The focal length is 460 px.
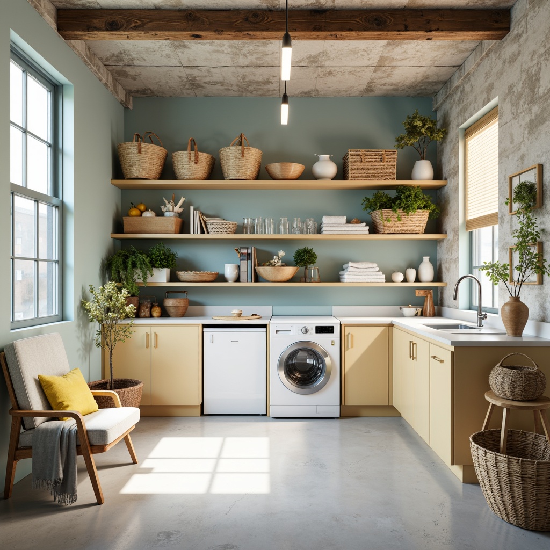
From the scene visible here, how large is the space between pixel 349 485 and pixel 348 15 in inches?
120

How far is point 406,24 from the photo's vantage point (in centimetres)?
315

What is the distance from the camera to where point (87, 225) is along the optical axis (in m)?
3.73

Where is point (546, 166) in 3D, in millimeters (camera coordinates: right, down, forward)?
(1597, -636, 2697)

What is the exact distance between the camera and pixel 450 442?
2.68 meters

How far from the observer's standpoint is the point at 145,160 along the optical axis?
166 inches

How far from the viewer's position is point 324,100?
4641mm

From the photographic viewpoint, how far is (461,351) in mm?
2650

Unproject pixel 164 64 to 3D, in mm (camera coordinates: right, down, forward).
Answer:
(-949, -1804, 3924)

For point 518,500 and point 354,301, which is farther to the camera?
point 354,301

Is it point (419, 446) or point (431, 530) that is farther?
point (419, 446)

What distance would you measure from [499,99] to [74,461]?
141 inches

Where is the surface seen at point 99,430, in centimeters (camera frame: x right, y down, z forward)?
(-96, 85, 251)

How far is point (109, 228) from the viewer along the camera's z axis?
4270 mm

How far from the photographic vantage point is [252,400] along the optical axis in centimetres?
407

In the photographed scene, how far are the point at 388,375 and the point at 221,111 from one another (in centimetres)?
302

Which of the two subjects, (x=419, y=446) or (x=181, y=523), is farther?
(x=419, y=446)

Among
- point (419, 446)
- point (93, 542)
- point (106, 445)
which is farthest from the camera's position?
point (419, 446)

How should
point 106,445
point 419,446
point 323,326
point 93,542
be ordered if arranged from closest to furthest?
point 93,542 → point 106,445 → point 419,446 → point 323,326

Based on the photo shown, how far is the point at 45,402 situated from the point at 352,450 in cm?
205

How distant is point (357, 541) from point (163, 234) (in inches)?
122

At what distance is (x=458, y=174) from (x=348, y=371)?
201 cm

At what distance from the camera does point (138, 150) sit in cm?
417
